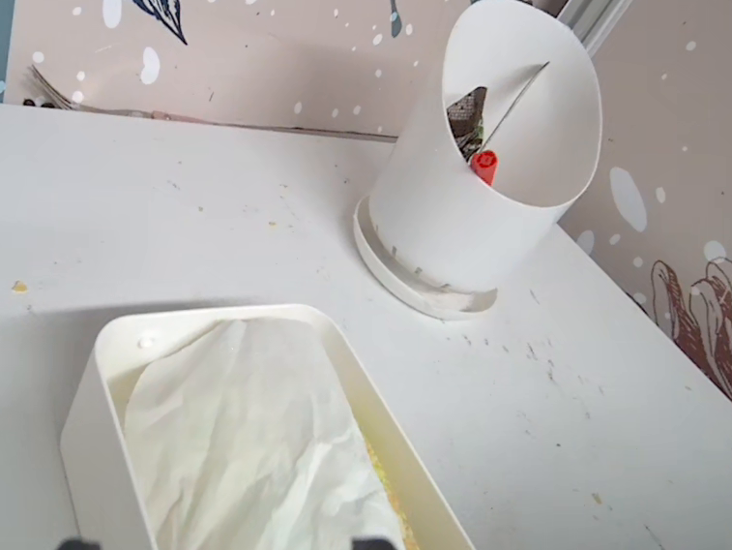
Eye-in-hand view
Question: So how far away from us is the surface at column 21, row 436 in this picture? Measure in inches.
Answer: 10.3

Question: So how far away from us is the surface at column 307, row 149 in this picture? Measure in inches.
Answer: 22.2

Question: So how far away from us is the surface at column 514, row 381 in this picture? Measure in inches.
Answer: 19.0

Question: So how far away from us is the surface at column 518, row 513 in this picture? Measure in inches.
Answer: 15.6

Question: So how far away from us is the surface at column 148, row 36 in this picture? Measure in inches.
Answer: 18.8

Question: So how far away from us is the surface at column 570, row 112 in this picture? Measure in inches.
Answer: 18.6

